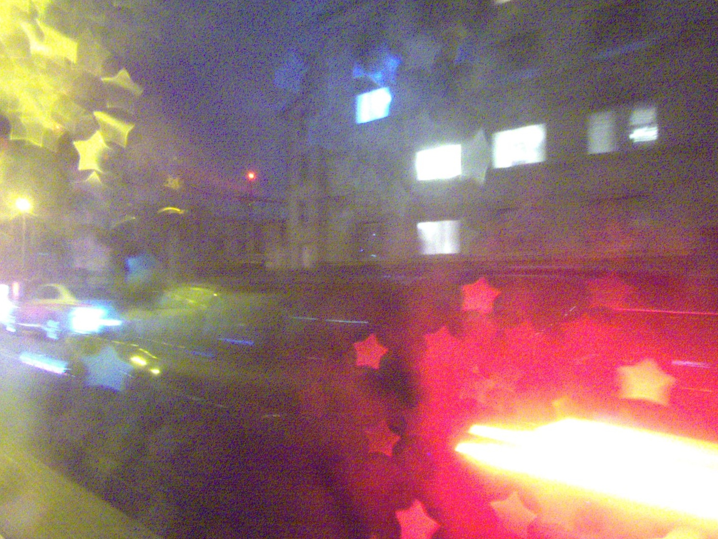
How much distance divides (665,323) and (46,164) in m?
29.0

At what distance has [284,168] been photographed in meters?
35.6

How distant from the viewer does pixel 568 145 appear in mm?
16927

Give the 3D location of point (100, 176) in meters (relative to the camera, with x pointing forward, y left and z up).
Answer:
(22.95, 12.79, 4.48)

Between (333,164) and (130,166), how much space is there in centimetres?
1147

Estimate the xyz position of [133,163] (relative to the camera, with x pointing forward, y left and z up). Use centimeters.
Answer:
(2530, 1219, 555)

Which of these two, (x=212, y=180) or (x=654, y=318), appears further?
(x=212, y=180)

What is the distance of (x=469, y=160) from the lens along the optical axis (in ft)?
62.1

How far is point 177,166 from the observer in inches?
620

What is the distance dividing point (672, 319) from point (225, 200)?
15909 mm

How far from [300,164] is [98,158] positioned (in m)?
13.0

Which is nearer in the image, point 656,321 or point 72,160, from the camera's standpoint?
point 656,321

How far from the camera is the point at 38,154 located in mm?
24532

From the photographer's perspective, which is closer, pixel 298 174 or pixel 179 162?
pixel 179 162

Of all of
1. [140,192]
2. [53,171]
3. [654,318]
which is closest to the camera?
[654,318]

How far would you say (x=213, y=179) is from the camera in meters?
17.2

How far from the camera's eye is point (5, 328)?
40.9 feet

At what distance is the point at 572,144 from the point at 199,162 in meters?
12.7

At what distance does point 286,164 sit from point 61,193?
15.5 m

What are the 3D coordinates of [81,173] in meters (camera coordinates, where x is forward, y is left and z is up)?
(25.09, 15.03, 5.06)

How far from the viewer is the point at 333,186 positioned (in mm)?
22816

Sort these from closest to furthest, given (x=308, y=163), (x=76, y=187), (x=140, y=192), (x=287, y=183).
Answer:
1. (x=140, y=192)
2. (x=76, y=187)
3. (x=308, y=163)
4. (x=287, y=183)

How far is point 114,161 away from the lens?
25.1 meters
